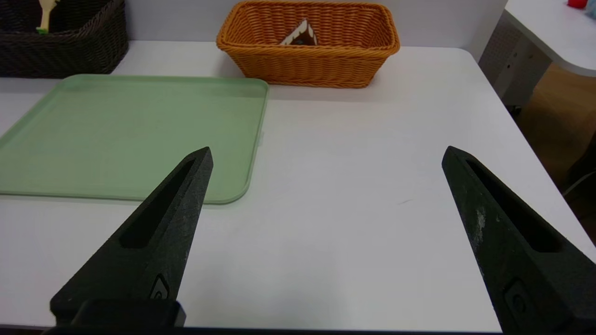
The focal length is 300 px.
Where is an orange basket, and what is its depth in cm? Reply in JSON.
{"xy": [340, 63], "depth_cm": 48.2}
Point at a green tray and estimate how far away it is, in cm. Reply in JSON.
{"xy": [104, 136], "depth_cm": 45.2}
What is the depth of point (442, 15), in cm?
59.2
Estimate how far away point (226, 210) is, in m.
0.37
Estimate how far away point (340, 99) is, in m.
0.52
